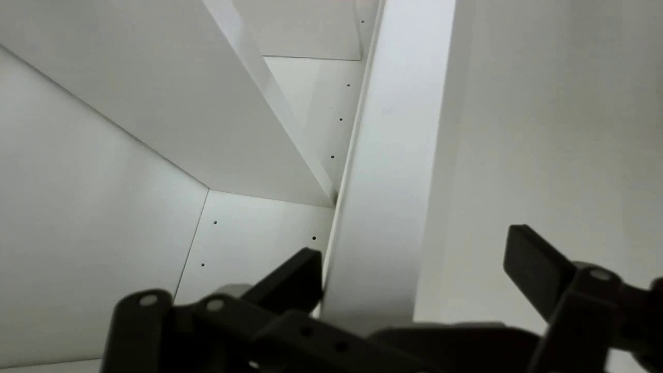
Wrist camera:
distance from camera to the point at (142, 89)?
About 14.3 in.

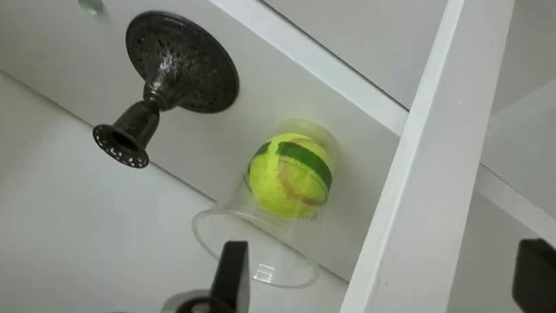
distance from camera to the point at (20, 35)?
About 17.1 in.

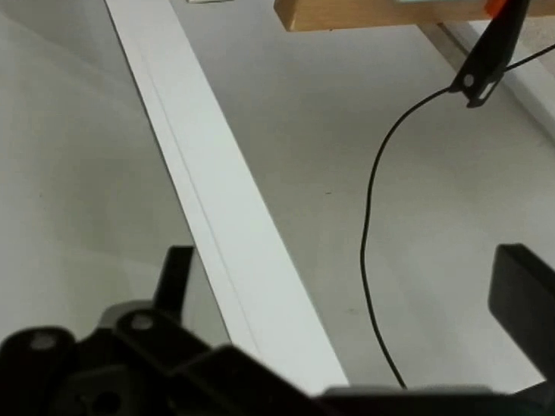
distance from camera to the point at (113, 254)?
About 24.9 in.

